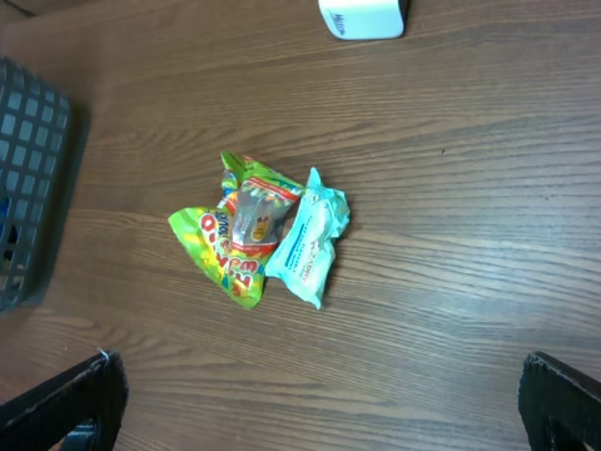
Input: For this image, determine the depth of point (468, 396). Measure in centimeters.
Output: 35.8 centimeters
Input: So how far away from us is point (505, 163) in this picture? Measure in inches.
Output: 14.8 inches
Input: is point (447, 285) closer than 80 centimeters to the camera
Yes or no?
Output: yes
